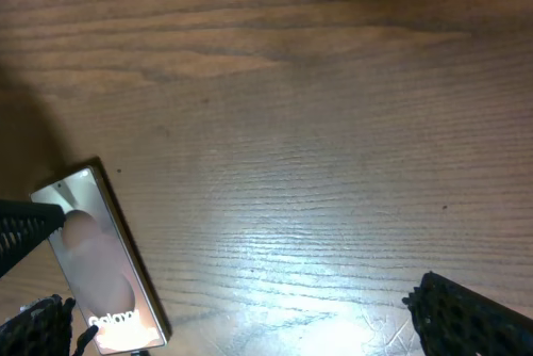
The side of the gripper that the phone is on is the left.
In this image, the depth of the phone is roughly 29 centimeters.
